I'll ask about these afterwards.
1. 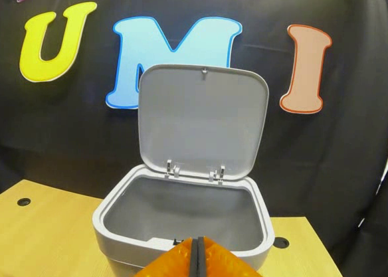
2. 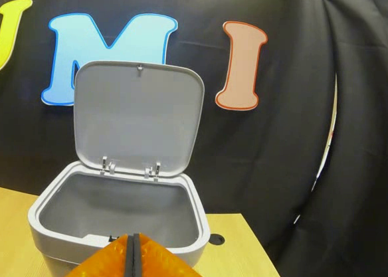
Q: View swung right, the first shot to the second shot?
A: yes
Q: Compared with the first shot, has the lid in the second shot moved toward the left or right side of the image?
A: left
